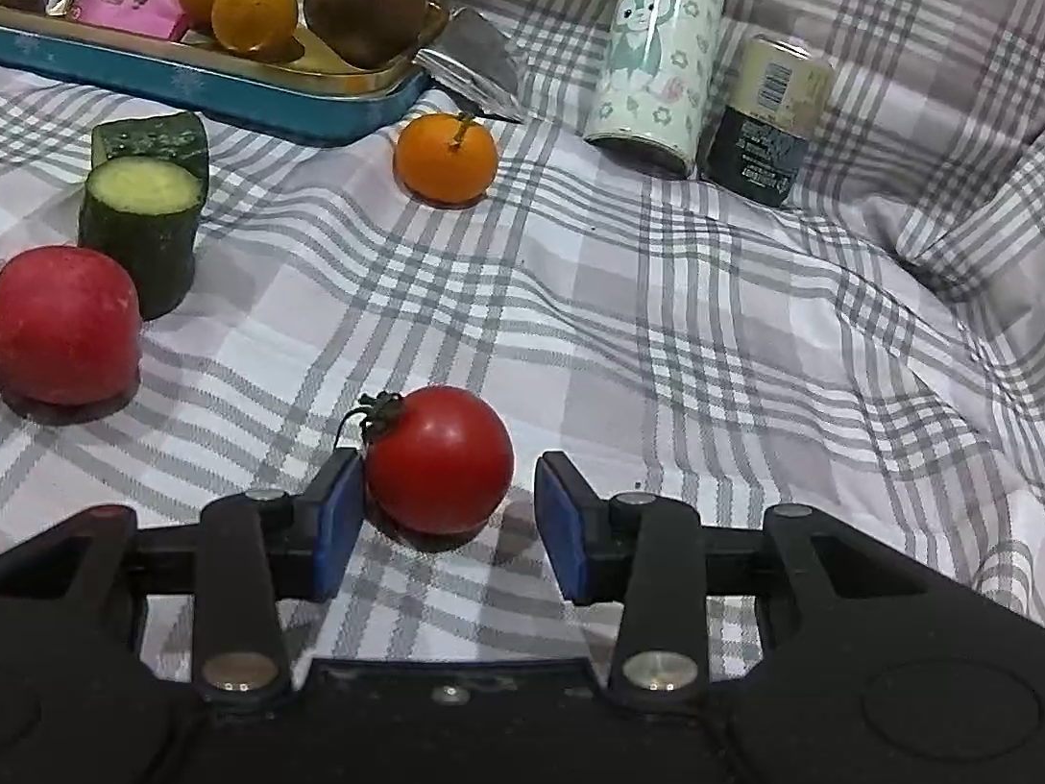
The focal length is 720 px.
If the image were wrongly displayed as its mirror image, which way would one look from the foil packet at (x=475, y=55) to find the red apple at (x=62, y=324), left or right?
Right.
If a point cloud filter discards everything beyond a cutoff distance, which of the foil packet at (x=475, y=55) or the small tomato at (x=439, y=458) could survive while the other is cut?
The small tomato.
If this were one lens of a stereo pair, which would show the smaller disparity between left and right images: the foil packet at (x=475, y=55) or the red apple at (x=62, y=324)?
The foil packet.
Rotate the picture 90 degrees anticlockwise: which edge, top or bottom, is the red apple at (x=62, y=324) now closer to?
Bottom.
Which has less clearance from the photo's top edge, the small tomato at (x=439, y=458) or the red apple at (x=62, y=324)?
The red apple.
